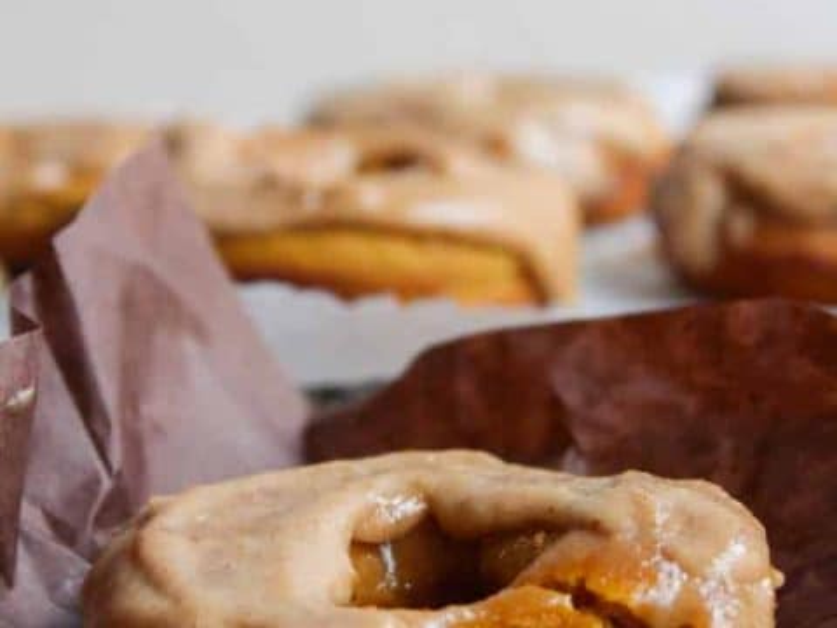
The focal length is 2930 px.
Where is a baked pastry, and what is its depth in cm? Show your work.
Location: (381, 213)
Edges: (182, 178), (572, 248)
Apparent size = √((572 − 182)² + (248 − 178)²) = 396 px
Physical size ≈ 7.6 cm
Depth = focal length × physical size ÷ apparent size = 2930 × 7.6 ÷ 396 = 56.2 cm
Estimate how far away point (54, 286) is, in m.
0.40
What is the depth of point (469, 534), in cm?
36.5
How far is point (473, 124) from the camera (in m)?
0.70
